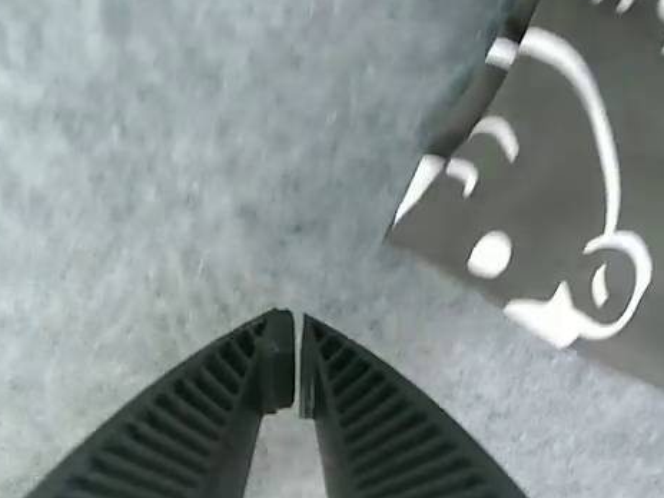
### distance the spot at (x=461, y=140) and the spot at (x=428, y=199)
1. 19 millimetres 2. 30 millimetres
1. 19 millimetres

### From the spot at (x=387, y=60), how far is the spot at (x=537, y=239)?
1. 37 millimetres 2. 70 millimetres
2. 70 millimetres

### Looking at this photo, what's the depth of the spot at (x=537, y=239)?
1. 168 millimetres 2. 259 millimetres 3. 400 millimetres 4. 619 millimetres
1. 168 millimetres

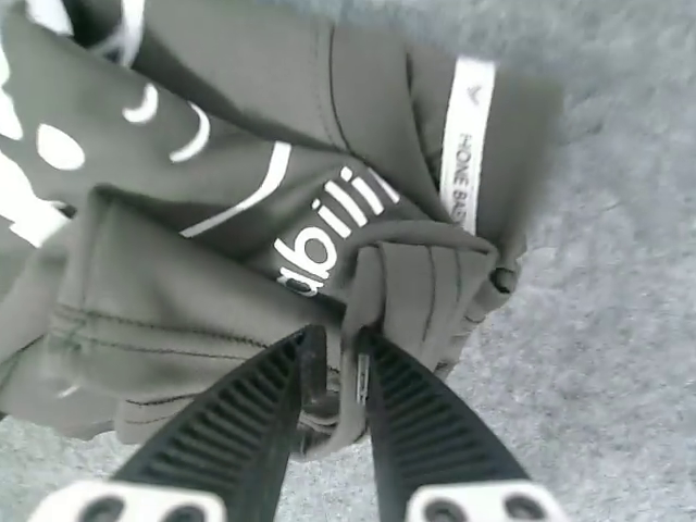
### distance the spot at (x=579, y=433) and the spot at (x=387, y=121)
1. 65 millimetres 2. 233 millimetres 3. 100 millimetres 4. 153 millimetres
4. 153 millimetres

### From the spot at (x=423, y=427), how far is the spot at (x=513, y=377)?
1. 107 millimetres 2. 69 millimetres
1. 107 millimetres

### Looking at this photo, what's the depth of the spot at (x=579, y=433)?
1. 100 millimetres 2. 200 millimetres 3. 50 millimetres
2. 200 millimetres

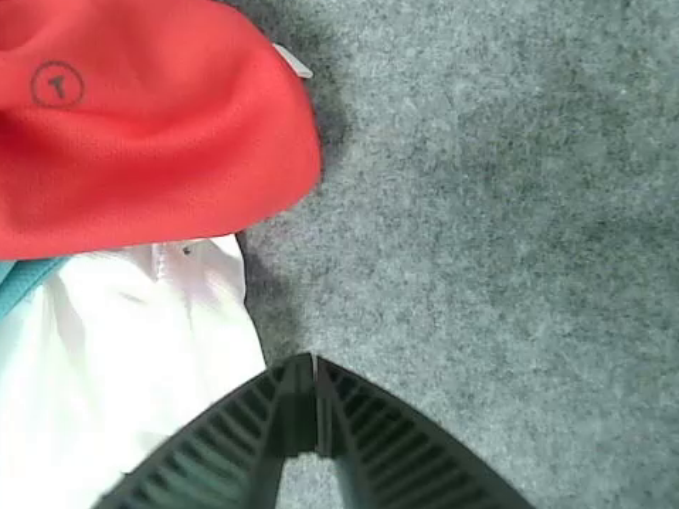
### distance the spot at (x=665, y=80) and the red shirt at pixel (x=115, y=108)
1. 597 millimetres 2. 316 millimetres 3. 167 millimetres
3. 167 millimetres

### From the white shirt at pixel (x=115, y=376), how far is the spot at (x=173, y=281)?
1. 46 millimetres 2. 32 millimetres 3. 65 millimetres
2. 32 millimetres

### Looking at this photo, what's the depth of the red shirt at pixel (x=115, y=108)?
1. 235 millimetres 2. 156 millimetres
2. 156 millimetres

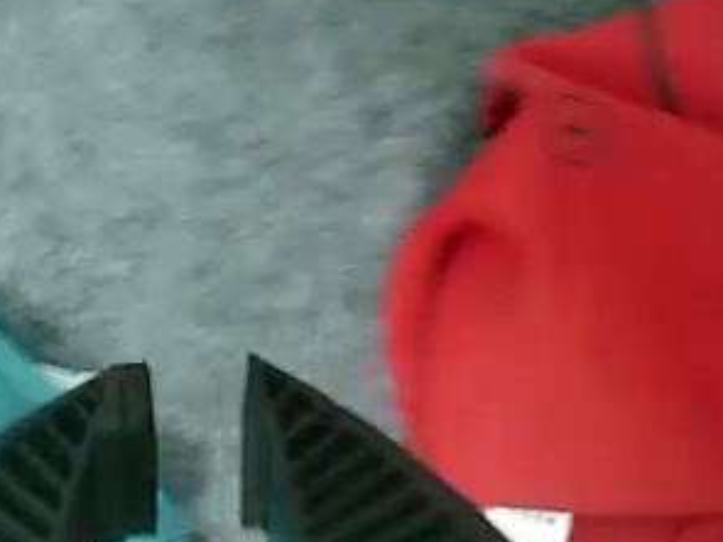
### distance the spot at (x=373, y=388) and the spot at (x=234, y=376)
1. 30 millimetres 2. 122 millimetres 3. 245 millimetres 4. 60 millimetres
1. 30 millimetres

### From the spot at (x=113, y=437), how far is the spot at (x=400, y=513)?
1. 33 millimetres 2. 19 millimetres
1. 33 millimetres

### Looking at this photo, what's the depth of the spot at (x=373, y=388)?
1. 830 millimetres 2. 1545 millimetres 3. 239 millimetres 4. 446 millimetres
3. 239 millimetres

